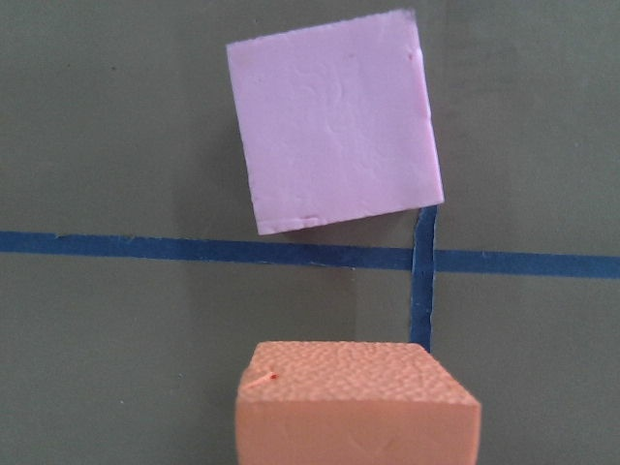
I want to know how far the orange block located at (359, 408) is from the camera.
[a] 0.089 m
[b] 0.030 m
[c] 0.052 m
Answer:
a
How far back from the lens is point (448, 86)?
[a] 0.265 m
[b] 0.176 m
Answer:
b
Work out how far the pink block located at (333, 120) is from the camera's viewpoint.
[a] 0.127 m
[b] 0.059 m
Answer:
a
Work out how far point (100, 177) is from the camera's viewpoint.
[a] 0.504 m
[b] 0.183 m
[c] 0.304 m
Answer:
b
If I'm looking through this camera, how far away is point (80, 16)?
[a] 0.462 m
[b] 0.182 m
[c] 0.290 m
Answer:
b
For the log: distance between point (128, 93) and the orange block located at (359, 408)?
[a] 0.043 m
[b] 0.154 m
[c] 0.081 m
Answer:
b
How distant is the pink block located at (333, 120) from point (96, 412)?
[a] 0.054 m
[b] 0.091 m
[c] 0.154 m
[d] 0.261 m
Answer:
c
